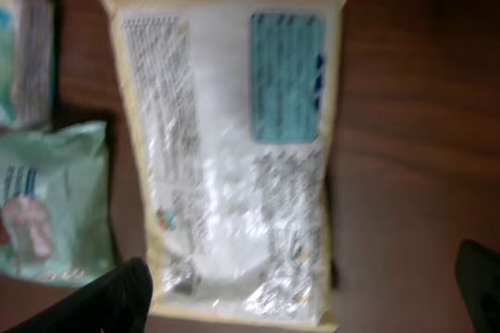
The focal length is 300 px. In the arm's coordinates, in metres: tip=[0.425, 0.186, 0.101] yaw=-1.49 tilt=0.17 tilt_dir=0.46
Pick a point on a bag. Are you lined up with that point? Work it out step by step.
Bag: pixel (30, 52)
Where the gripper would land: (302, 197)
Gap right in the image ≈ -0.150 m
Gap up in the image ≈ 0.075 m
Image right, in the arm's axes = (cos(yaw), sin(yaw)) = (cos(-1.49), sin(-1.49)) = (0.081, -0.997)
Image up, in the arm's axes = (-sin(yaw), cos(yaw)) = (0.997, 0.081)
Move = gap right × image right + gap up × image up = -0.150 × (0.081, -0.997) + 0.075 × (0.997, 0.081) = (0.063, 0.156) m
New position = tip + move = (0.425, 0.186) + (0.063, 0.156) = (0.488, 0.342) m
Distance to move = √(0.063² + 0.156²) = 0.168 m
Lined up (within 0.02 m)? 0.168 ≥ 0.02, so no
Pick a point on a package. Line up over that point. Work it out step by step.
Package: pixel (56, 249)
Where the gripper would land: (302, 197)
Gap right in the image ≈ -0.154 m
Gap up in the image ≈ -0.043 m
Image right, in the arm's axes = (cos(yaw), sin(yaw)) = (cos(-1.49), sin(-1.49)) = (0.081, -0.997)
Image up, in the arm's axes = (-sin(yaw), cos(yaw)) = (0.997, 0.081)
Move = gap right × image right + gap up × image up = -0.154 × (0.081, -0.997) + (-0.043) × (0.997, 0.081) = (-0.055, 0.150) m
New position = tip + move = (0.425, 0.186) + (-0.055, 0.150) = (0.370, 0.336) m
Distance to move = √((-0.055)² + 0.150²) = 0.160 m
Lined up already (within 0.02 m)? 0.160 ≥ 0.02, so no
